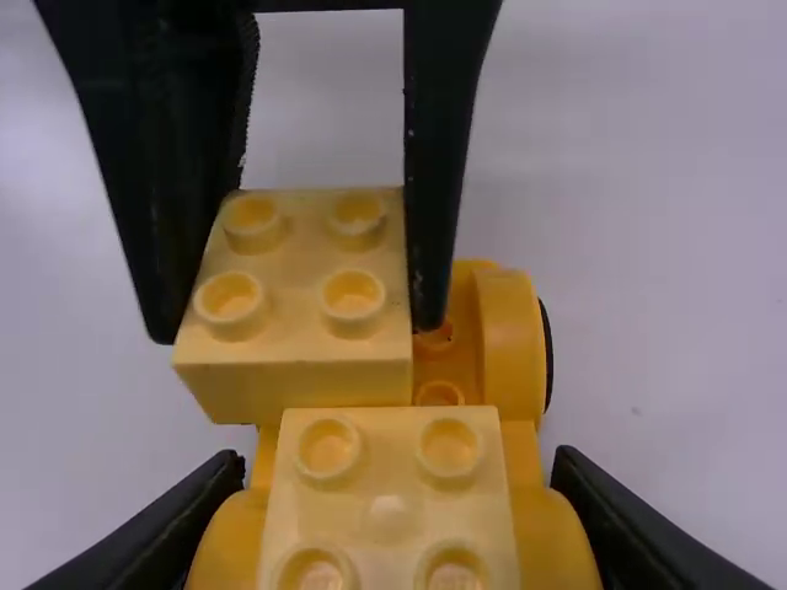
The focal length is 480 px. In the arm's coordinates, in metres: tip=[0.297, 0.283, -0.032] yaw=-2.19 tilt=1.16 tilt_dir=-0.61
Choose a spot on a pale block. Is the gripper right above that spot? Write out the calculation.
Pale block: at (290, 328)
Going straight down, the gripper lands at: (398, 477)
Gap right in the picture ~ -0.014 m
Gap up in the picture ~ 0.006 m
Picture right, in the arm's axes = (cos(yaw), sin(yaw)) = (cos(-2.19), sin(-2.19)) = (-0.580, -0.814)
Picture up, in the arm's axes = (-sin(yaw), cos(yaw)) = (0.814, -0.580)
Move = gap right * picture right + gap up * picture up = -0.014 * (-0.580, -0.814) + 0.006 * (0.814, -0.580) = (0.013, 0.008) m
New position = tip + move = (0.297, 0.283) + (0.013, 0.008) = (0.310, 0.291) m
Length of the move = sqrt(0.013**2 + 0.008**2) = 0.015 m
Lined up (within 0.02 m)? 0.015 < 0.02, so yes
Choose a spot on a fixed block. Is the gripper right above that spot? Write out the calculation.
Fixed block: at (386, 492)
Going straight down, the gripper lands at: (398, 477)
Gap right in the picture ~ -0.001 m
Gap up in the picture ~ -0.013 m
Picture right, in the arm's axes = (cos(yaw), sin(yaw)) = (cos(-2.19), sin(-2.19)) = (-0.580, -0.814)
Picture up, in the arm's axes = (-sin(yaw), cos(yaw)) = (0.814, -0.580)
Move = gap right * picture right + gap up * picture up = -0.001 * (-0.580, -0.814) + (-0.013) * (0.814, -0.580) = (-0.010, 0.008) m
New position = tip + move = (0.297, 0.283) + (-0.010, 0.008) = (0.287, 0.291) m
Length of the move = sqrt((-0.010)**2 + 0.008**2) = 0.013 m
Lined up (within 0.02 m)? 0.013 < 0.02, so yes
